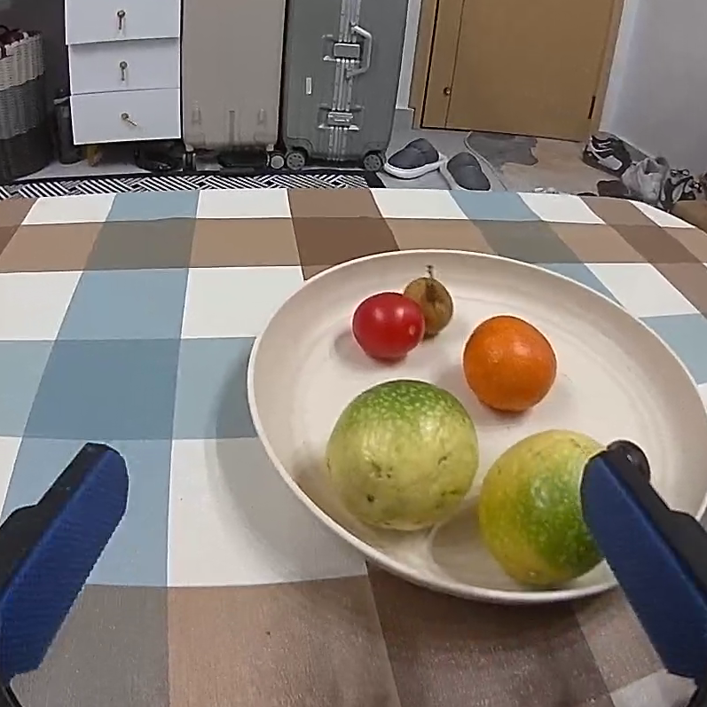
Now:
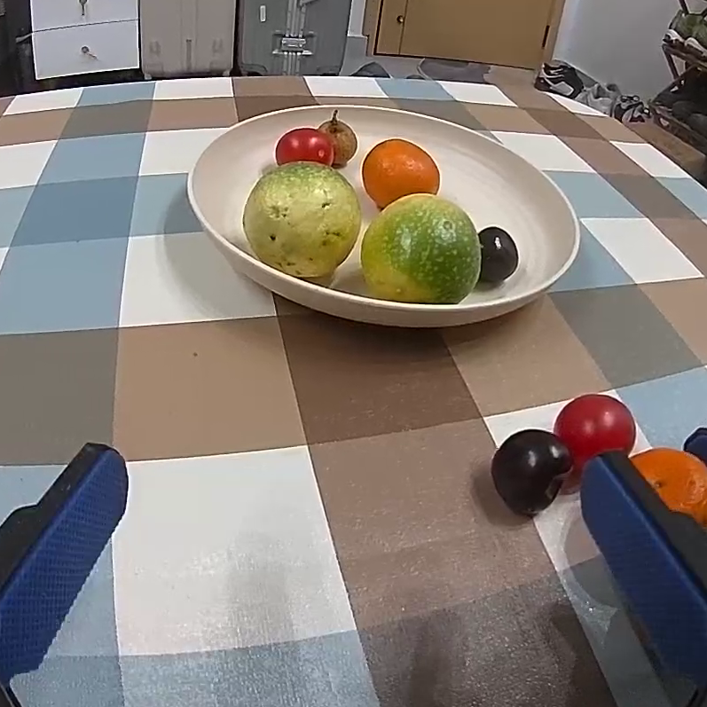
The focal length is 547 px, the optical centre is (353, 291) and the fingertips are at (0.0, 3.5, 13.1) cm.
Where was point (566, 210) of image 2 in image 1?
[694, 396]
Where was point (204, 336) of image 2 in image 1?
[277, 615]
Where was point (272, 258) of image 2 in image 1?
[367, 518]
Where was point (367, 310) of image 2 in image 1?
[491, 598]
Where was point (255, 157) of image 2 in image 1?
[326, 325]
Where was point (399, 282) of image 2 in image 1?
[535, 565]
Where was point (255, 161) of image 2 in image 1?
[325, 330]
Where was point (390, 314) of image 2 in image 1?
[519, 600]
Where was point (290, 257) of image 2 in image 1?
[392, 521]
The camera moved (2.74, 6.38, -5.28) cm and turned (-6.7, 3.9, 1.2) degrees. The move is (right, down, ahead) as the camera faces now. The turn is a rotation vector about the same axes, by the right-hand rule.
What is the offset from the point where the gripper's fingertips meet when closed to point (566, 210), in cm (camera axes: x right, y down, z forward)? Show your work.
In image 1: (694, 396)
Lens distortion: too large to triangulate
Depth by eye ≈ 27.2 cm
Right of the camera ≈ 11.3 cm
Down from the camera ≈ -4.3 cm
Offset = (right, down, depth) − fingertips = (11.3, -4.3, 27.2) − (0.0, 3.5, 13.1) = (11.3, -7.8, 14.1) cm
Would closing now pinch that exact spot? no
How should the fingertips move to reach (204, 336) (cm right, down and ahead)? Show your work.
In image 1: (277, 615)
Lens distortion: too large to triangulate
Depth by eye ≈ 21.1 cm
Right of the camera ≈ -5.9 cm
Down from the camera ≈ 1.8 cm
Offset = (right, down, depth) − fingertips = (-5.9, 1.8, 21.1) − (0.0, 3.5, 13.1) = (-5.9, -1.7, 8.0) cm
Would closing now pinch that exact spot? no
